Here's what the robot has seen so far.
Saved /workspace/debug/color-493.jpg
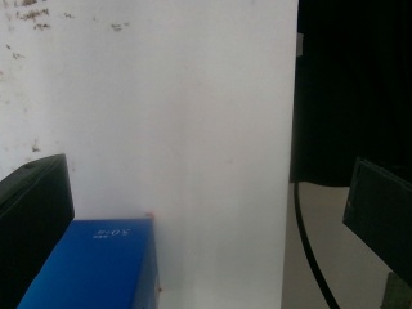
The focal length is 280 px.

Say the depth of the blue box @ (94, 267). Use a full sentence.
The blue box @ (94, 267) lies at roughly 22.0 cm from the camera.
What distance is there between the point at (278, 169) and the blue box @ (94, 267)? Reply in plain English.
Straight-line distance, the point at (278, 169) to the blue box @ (94, 267): 19.6 cm.
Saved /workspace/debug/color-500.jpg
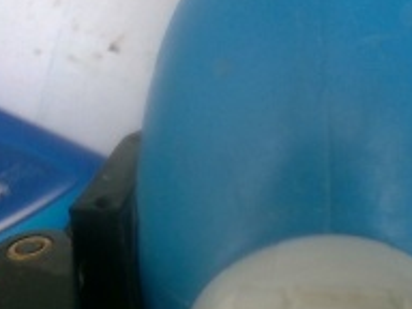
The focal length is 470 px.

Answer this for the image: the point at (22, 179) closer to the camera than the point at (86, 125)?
yes
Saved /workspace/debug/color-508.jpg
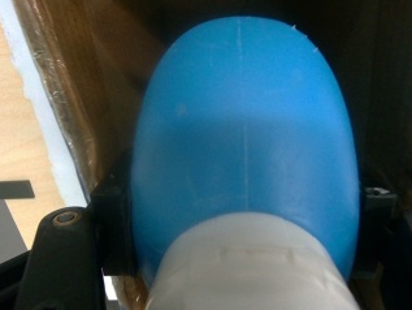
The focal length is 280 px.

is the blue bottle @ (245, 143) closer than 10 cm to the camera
yes
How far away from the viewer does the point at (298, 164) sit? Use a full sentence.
From the lens, the point at (298, 164) is about 6.8 cm away.
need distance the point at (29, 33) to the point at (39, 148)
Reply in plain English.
Straight-line distance, the point at (29, 33) to the point at (39, 148): 24.4 cm.
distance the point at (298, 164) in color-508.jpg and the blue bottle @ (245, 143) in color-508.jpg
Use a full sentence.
A string stretched from the point at (298, 164) in color-508.jpg to the blue bottle @ (245, 143) in color-508.jpg would measure 1.4 cm.
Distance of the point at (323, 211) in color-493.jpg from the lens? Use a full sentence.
From where the picture was taken, the point at (323, 211) in color-493.jpg is about 109.6 cm away.
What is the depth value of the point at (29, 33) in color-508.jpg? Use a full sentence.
The point at (29, 33) in color-508.jpg appears at a camera distance of 6.5 cm.
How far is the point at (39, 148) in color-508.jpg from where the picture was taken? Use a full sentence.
The point at (39, 148) in color-508.jpg has a depth from the camera of 27.5 cm.
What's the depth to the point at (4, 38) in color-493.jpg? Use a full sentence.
The point at (4, 38) in color-493.jpg is at a depth of 24.0 cm.
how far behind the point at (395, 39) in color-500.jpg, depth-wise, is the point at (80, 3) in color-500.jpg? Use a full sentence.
Compared with the point at (395, 39) in color-500.jpg, the point at (80, 3) in color-500.jpg is farther from the lens by 25.8 cm.
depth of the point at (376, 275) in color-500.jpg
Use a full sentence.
The point at (376, 275) in color-500.jpg is at a depth of 5.5 cm.
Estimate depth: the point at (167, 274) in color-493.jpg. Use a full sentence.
In camera coordinates, the point at (167, 274) in color-493.jpg has a depth of 31.8 cm.
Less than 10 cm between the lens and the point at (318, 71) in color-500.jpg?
yes
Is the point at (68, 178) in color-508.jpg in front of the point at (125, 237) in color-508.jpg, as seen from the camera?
no
